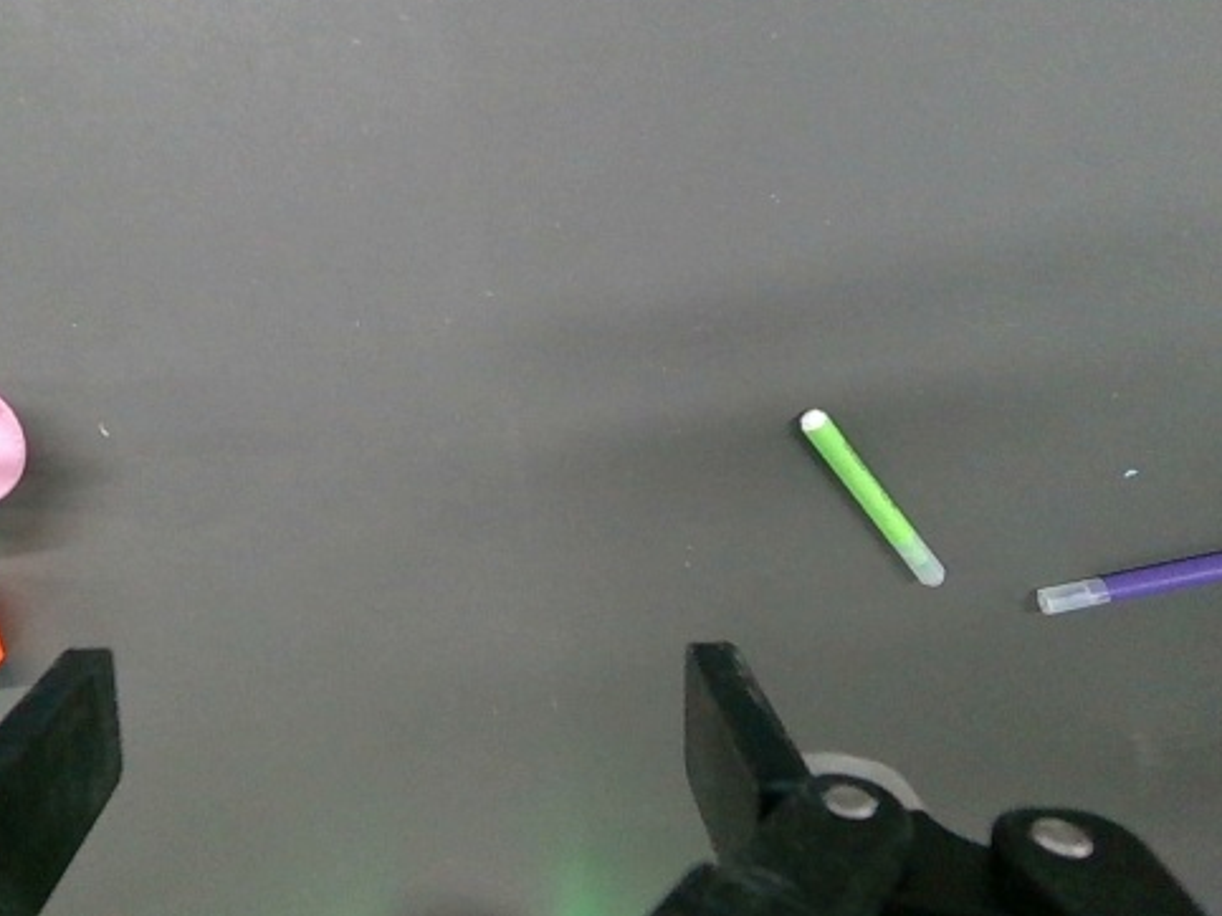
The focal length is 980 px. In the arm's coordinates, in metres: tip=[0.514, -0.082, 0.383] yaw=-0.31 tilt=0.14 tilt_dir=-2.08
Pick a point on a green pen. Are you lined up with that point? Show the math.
Green pen: at (820, 428)
Spot straight below the gripper: (465, 295)
Error right in the picture ≈ 0.198 m
Error up in the picture ≈ -0.078 m
Picture right, in the arm's axes = (cos(yaw), sin(yaw)) = (cos(-0.31), sin(-0.31)) = (0.952, -0.305)
Picture up, in the arm's axes = (-sin(yaw), cos(yaw)) = (0.305, 0.952)
Move = error right * picture right + error up * picture up = 0.198 * (0.952, -0.305) + (-0.078) * (0.305, 0.952) = (0.165, -0.135) m
New position = tip + move = (0.514, -0.082) + (0.165, -0.135) = (0.679, -0.217) m
Length of the move = sqrt(0.165^2 + (-0.135)^2) = 0.213 m
Lined up (within 0.02 m)? 0.213 >= 0.02, so no
